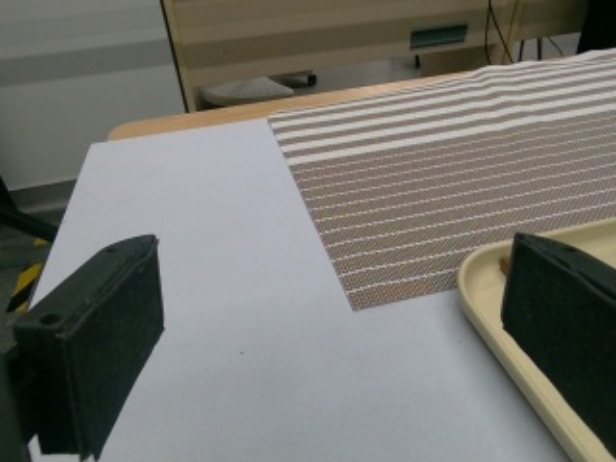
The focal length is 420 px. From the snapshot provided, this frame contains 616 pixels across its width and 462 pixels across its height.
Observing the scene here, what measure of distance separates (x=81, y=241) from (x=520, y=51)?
1.884 m

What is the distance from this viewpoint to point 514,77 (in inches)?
17.64

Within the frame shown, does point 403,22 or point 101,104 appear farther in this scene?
point 403,22

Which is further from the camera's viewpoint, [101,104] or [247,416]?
[101,104]

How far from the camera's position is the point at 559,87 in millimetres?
419

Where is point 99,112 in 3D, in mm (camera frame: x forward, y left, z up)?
(1298, 668, 378)

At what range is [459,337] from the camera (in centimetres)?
19.3

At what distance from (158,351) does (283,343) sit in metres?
0.059

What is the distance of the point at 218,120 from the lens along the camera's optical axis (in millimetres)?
452

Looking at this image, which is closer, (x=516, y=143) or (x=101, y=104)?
(x=516, y=143)

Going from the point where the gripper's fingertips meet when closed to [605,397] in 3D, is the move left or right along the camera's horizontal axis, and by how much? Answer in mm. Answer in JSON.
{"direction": "right", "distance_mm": 48}

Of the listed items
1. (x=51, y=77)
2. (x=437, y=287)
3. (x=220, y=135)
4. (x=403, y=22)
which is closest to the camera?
(x=437, y=287)

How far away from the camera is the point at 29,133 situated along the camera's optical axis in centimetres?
128.0

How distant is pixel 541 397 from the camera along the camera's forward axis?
0.156m

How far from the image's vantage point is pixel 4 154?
129.8 centimetres

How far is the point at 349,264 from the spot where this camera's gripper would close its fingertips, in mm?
123

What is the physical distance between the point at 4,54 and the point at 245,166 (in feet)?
4.027

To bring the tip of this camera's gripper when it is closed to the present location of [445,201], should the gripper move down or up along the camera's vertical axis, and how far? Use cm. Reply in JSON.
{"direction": "up", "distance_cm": 2.7}

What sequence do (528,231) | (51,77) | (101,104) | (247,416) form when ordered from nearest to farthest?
(247,416)
(528,231)
(51,77)
(101,104)

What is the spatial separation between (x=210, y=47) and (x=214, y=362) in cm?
132.2

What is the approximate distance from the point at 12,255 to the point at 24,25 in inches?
25.70

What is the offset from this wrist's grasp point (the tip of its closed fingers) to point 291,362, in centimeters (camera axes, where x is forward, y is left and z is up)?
(7.2, 1.2, -5.1)

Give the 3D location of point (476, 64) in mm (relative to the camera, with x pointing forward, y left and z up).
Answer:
(1616, -639, 635)

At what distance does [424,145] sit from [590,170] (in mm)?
114

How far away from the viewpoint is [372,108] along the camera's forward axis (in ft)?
1.326

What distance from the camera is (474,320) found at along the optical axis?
0.616ft

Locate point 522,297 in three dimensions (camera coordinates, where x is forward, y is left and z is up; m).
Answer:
(0.096, -0.048, -0.015)
